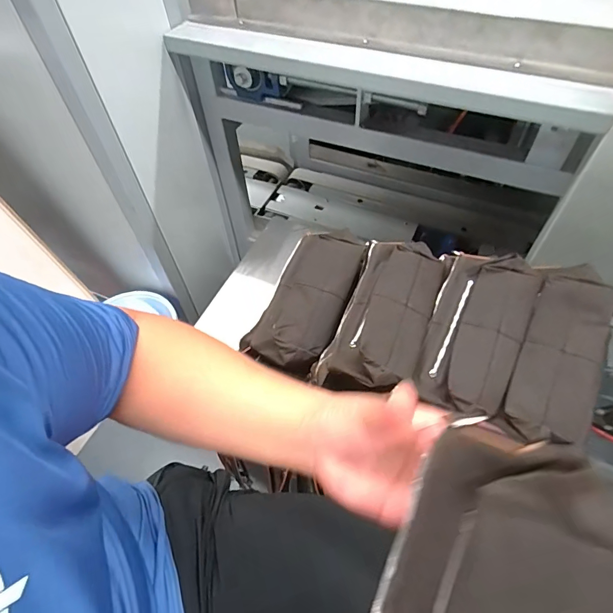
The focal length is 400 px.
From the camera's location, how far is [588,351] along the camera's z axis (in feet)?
1.611

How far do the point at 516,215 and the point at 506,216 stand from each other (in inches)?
1.07

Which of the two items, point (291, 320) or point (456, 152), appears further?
point (456, 152)

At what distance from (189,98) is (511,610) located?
100.3 centimetres

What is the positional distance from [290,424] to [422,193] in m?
1.169

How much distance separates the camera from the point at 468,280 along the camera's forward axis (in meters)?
0.582

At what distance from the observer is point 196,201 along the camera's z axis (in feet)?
3.672

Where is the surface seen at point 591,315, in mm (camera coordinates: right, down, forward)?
(357, 12, 504)

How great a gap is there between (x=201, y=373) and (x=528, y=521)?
10.38 inches

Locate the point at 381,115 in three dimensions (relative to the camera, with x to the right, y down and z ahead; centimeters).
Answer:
(15.4, -39.0, 82.2)

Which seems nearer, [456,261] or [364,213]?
[456,261]

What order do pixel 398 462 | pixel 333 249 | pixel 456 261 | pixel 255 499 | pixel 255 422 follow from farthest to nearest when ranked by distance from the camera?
pixel 333 249, pixel 456 261, pixel 255 499, pixel 255 422, pixel 398 462

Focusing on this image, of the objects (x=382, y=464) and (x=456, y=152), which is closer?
(x=382, y=464)

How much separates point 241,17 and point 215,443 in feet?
2.671

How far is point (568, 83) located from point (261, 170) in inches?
41.39

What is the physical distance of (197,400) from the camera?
0.340 meters

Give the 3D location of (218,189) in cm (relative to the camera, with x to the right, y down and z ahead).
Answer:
(-24.0, -31.8, 109.4)

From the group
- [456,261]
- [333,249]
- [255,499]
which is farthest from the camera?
[333,249]

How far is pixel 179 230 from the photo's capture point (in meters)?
1.157

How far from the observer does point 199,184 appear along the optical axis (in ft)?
3.582

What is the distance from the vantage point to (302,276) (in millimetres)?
666

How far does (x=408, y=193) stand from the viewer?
52.62 inches

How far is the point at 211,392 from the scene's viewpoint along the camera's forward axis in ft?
1.138
